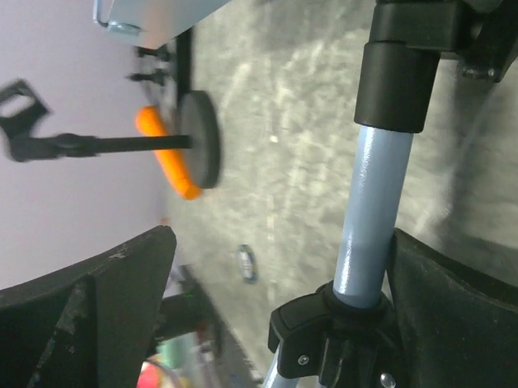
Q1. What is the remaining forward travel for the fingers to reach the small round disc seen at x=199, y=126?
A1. about 21.8 centimetres

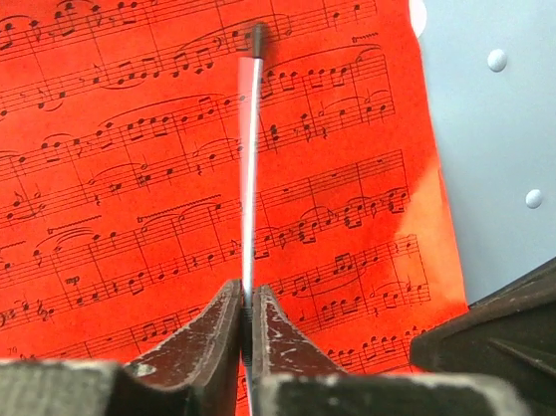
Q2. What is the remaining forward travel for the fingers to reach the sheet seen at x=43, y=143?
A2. about 4.5 centimetres

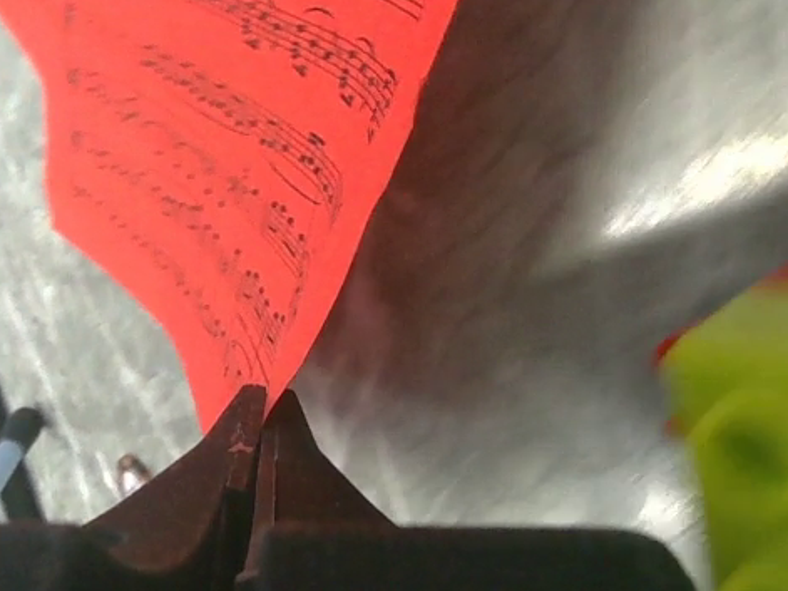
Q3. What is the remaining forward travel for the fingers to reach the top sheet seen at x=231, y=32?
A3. about 7.8 centimetres

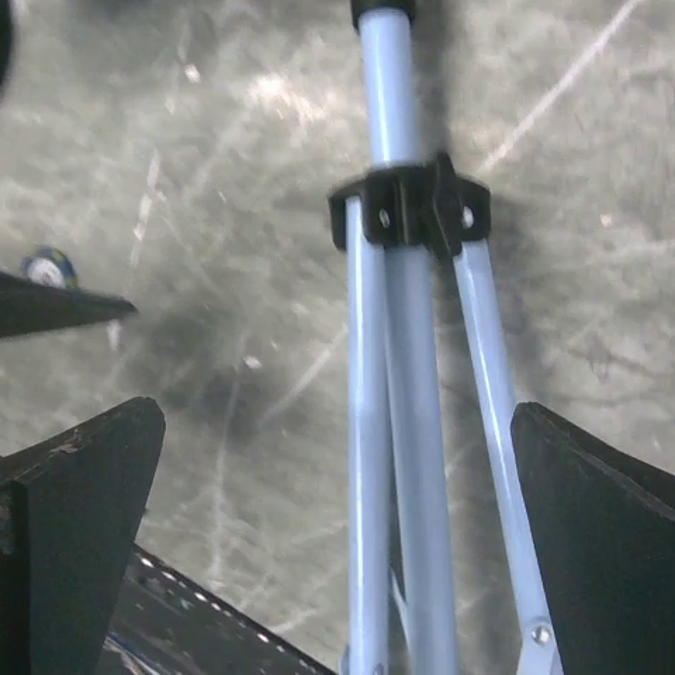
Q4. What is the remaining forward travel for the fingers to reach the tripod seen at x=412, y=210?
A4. about 9.4 centimetres

